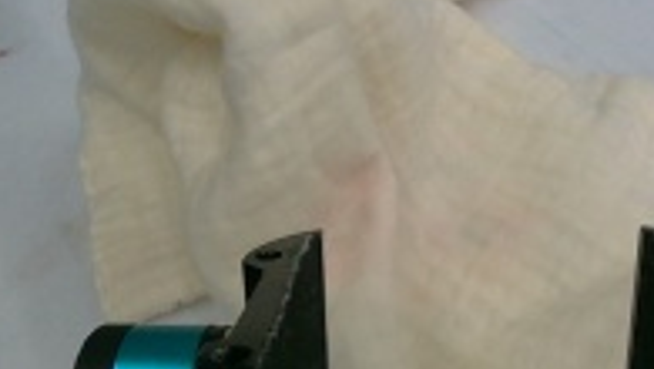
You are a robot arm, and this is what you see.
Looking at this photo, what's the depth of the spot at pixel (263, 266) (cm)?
About 9.4 centimetres.

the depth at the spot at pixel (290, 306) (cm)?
About 8.6 centimetres.

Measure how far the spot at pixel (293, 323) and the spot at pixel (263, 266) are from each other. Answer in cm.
About 1.1 centimetres.

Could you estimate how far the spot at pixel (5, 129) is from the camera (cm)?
About 25.0 centimetres.

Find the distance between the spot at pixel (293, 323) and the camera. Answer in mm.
About 86 millimetres.

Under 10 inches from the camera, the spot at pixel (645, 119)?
Yes.

